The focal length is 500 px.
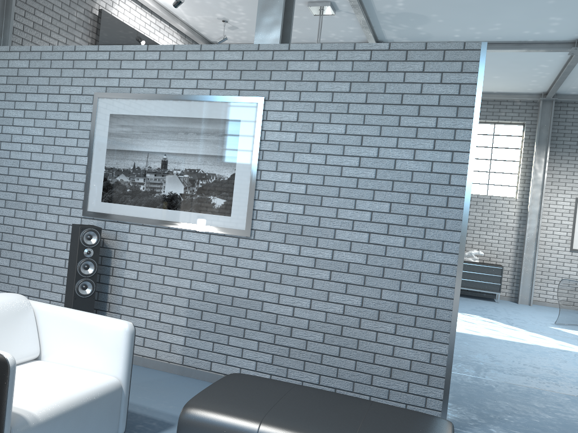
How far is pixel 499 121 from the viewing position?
32.6ft

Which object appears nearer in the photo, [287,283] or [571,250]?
[287,283]

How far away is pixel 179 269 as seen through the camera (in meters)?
3.80

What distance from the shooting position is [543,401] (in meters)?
4.03

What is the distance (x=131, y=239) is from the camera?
3.94 metres

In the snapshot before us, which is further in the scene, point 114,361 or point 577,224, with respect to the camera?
point 577,224

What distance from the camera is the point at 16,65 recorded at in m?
4.35

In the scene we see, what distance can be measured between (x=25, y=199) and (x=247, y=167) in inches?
81.8

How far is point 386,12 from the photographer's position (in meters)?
6.48

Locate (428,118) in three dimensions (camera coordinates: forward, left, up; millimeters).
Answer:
(3240, -901, 634)

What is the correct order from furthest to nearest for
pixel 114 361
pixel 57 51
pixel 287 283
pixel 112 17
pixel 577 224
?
pixel 577 224 > pixel 112 17 > pixel 57 51 > pixel 287 283 > pixel 114 361

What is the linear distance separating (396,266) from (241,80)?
174cm

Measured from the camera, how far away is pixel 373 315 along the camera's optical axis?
10.9 ft

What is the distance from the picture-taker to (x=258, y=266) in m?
3.59

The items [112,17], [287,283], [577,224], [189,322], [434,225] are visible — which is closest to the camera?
[434,225]

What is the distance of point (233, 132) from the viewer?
3.66 m

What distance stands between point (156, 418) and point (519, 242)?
857 cm

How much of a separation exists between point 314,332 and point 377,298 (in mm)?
500

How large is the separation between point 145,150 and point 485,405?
326 centimetres

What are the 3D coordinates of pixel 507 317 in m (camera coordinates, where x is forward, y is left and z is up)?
(7.87, -3.43, -1.58)

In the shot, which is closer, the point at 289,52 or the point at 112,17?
the point at 289,52

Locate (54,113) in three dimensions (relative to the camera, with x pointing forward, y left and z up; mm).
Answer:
(4207, 1971, 871)

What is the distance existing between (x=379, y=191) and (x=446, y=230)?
0.50m
